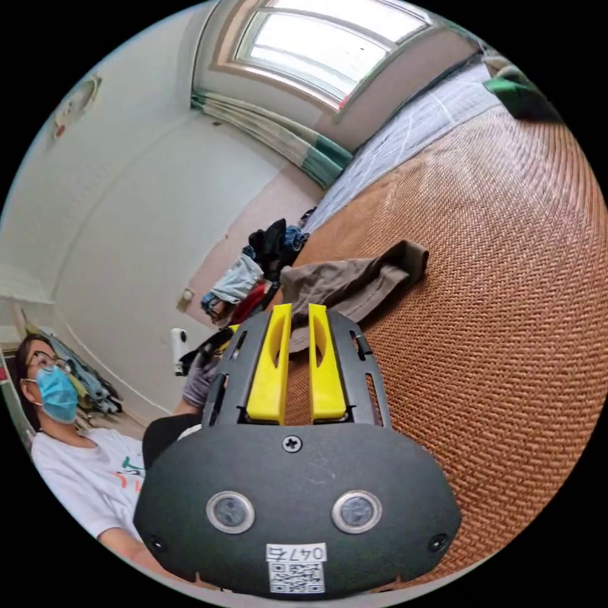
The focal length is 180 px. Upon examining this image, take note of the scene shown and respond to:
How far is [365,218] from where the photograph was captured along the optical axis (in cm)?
39.3

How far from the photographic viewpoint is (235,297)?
0.734 m

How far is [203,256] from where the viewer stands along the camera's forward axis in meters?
1.649

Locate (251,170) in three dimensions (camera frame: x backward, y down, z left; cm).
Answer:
(-179.9, -179.2, 67.4)

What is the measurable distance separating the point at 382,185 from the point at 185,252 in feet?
6.255

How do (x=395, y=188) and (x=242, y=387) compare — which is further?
(x=395, y=188)

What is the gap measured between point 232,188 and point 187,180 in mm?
608

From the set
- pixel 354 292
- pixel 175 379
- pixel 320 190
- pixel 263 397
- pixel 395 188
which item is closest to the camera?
pixel 263 397

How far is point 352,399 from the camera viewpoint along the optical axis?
0.064 metres

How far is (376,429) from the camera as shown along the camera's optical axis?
0.047 meters

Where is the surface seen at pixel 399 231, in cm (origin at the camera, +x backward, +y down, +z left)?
(-24.2, -12.6, -15.1)

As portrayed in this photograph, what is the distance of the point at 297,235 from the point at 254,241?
0.707ft

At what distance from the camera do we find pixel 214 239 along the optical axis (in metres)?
1.684

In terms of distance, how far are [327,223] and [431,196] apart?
581 mm

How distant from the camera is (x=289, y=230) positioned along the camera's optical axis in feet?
2.815

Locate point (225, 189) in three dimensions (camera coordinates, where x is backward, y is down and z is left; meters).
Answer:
(-1.700, -1.437, 0.934)

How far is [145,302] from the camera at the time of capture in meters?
1.423

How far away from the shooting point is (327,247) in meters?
0.535

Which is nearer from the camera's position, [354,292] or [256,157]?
[354,292]

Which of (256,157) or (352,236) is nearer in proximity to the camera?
(352,236)

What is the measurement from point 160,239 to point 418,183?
87.36 inches

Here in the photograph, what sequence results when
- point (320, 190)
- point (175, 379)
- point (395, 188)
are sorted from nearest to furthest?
1. point (395, 188)
2. point (175, 379)
3. point (320, 190)

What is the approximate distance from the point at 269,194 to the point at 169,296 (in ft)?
5.401
